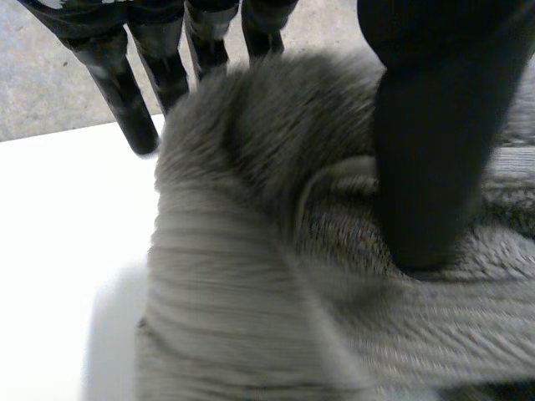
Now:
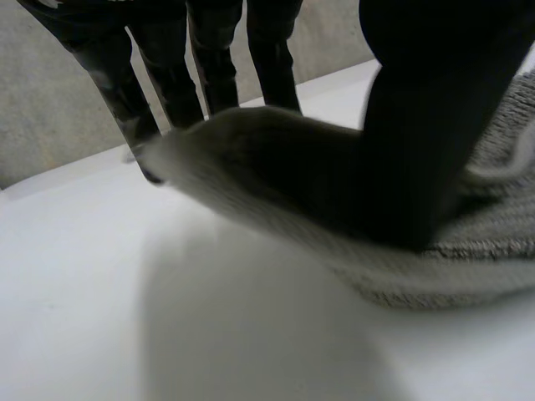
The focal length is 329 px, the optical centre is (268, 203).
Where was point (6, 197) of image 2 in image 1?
out of view
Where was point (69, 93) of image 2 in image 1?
out of view
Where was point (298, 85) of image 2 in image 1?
hidden
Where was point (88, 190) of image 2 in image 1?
out of view
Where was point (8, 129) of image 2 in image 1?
out of view
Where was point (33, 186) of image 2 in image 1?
out of view
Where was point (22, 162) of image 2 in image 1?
out of view
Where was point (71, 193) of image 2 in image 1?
out of view
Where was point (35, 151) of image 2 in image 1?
out of view
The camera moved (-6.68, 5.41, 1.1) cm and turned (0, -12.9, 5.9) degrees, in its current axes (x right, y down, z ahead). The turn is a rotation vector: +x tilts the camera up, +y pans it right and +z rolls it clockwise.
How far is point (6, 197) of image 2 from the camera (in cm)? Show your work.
Same point in image 1: out of view, so can't triangulate
Depth ≈ 44.0 cm
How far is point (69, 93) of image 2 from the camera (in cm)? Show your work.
Same point in image 1: out of view, so can't triangulate
Depth ≈ 53.2 cm
